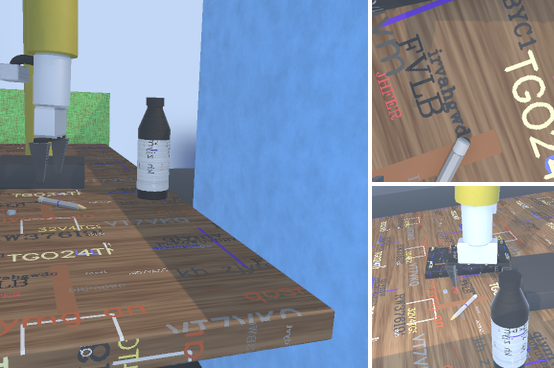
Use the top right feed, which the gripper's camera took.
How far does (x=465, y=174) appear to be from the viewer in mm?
184

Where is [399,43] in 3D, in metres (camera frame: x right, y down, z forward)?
(-0.044, -0.033, 0.184)

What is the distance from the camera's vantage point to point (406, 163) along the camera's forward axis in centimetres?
18.9

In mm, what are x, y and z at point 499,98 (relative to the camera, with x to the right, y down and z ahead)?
(24, 5, 178)

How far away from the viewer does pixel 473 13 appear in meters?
0.176

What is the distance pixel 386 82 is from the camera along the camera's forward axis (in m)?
0.187

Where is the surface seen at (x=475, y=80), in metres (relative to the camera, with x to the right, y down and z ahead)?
(0.009, -0.007, 0.179)

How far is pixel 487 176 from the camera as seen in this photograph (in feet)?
0.598

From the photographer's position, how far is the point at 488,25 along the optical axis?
176 mm

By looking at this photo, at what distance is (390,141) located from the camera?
189 millimetres

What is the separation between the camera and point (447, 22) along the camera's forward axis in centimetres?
17.9

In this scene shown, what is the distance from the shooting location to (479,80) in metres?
0.179
